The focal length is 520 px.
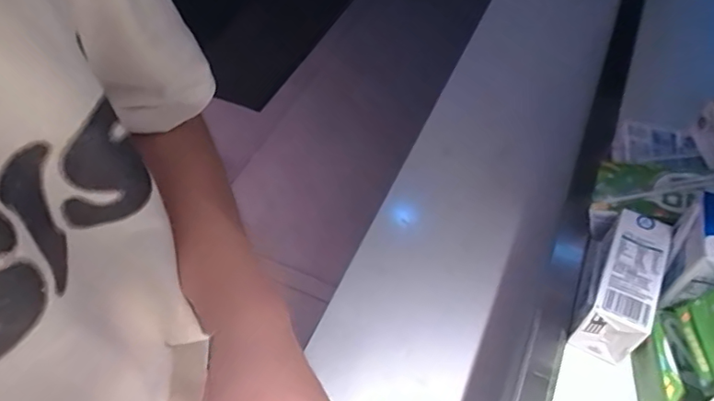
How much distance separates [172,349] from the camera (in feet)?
1.109

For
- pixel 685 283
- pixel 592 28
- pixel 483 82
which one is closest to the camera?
pixel 685 283

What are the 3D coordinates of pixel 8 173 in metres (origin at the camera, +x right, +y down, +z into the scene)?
(-0.130, -0.010, 0.194)

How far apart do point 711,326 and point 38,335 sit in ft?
1.309

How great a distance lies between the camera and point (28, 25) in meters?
0.180

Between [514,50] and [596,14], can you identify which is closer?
[596,14]

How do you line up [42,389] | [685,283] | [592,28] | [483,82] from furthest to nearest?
1. [483,82]
2. [592,28]
3. [685,283]
4. [42,389]

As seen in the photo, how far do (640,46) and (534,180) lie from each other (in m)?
0.345

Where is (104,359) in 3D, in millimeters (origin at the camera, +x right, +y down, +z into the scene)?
(-122, 77, 252)

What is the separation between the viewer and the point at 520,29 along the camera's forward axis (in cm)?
114.2

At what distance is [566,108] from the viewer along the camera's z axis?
115.6cm

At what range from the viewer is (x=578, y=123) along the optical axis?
1137mm

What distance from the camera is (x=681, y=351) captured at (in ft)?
1.261

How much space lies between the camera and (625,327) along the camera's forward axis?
379mm

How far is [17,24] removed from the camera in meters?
0.177

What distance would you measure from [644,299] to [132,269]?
1.152ft

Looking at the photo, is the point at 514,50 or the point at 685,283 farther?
the point at 514,50

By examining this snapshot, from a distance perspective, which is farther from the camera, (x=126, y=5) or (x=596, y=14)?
(x=596, y=14)

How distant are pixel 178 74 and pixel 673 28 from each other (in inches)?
39.75

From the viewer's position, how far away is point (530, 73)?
1161mm

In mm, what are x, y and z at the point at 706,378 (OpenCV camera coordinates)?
(235, 120, 350)

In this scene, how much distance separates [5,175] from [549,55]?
1.109 meters

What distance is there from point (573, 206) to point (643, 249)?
2.484 feet
